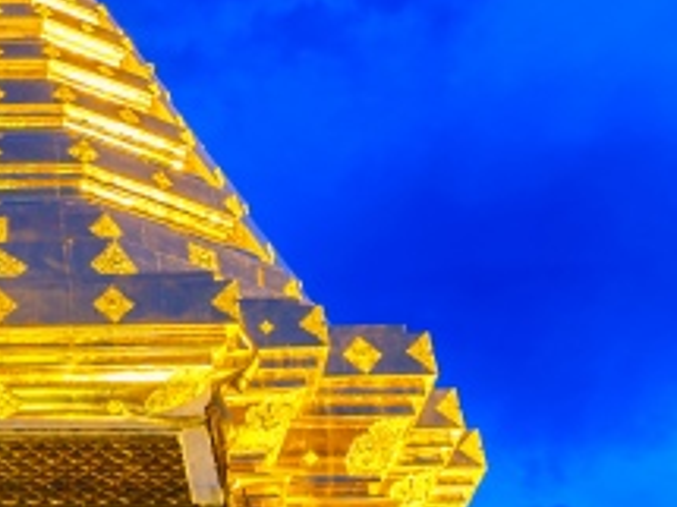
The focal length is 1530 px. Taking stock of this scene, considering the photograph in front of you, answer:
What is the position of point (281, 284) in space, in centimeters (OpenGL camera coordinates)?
(-57, -29, -1429)

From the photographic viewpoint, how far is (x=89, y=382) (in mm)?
11289

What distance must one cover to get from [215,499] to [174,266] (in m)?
7.46

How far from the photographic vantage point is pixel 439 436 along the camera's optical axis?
14.0m

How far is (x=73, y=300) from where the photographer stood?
38.3ft

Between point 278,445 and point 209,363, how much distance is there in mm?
1178

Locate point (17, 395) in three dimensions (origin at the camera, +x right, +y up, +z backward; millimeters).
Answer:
(-2354, -1034, -11000)

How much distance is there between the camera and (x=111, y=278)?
39.1 ft

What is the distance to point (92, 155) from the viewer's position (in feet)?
47.2

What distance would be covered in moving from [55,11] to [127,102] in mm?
1656

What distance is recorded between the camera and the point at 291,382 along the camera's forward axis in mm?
12132

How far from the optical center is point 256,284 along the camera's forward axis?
13940mm

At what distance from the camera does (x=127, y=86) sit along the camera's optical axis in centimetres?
1680

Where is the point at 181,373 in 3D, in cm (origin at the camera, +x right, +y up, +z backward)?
(-120, -89, -1144)

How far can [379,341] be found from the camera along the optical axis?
13451 mm
